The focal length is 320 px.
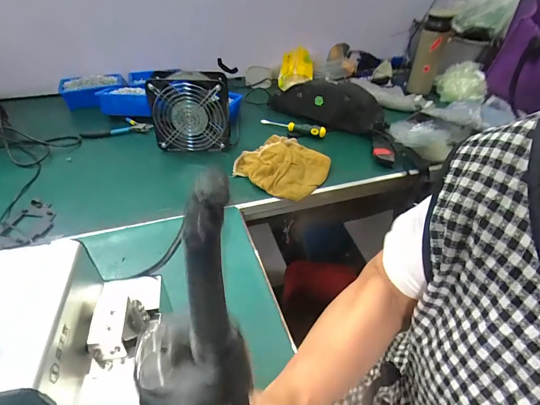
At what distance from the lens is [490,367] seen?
0.722ft

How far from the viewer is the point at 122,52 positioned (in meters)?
1.64

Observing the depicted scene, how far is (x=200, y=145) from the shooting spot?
67.8 centimetres

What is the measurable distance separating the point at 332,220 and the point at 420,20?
2.561ft

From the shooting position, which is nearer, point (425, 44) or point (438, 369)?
point (438, 369)

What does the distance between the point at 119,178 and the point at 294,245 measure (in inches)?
34.34

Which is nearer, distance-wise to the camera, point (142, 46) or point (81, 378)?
point (81, 378)

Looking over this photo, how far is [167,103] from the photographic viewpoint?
623 millimetres

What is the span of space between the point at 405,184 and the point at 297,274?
1.424ft

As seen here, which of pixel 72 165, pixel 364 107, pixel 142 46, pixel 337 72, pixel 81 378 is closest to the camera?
pixel 81 378

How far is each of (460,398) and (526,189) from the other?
161 mm

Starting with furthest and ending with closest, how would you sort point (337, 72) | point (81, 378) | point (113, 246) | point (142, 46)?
1. point (142, 46)
2. point (337, 72)
3. point (113, 246)
4. point (81, 378)

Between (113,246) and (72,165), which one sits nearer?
(113,246)

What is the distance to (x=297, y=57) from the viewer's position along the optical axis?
936 mm

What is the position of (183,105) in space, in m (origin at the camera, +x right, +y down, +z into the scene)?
(-0.172, -0.191, 0.627)

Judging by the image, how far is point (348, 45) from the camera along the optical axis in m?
1.07

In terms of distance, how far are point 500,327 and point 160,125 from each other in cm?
63.3

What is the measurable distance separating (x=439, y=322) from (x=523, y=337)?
0.08 metres

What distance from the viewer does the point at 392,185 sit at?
640mm

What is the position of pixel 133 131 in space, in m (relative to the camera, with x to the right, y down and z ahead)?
(-0.320, -0.166, 0.742)

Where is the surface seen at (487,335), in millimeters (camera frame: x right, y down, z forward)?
(152, 93, 222)

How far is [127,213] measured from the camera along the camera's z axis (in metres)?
0.70

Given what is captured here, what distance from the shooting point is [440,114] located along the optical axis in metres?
0.81
